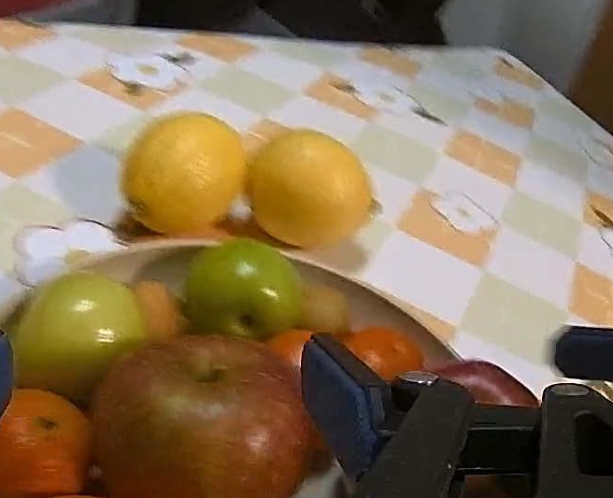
1. In this picture, how far from the camera is pixel x=95, y=318?
Roughly 8.3in.
2. In this picture, how far from the camera is pixel x=539, y=455?
Roughly 3.3in.
3. In this picture, how far from the camera is pixel x=46, y=325?
Roughly 8.1in.
4. In this picture, how far from the camera is pixel x=343, y=426?
Roughly 4.8in.
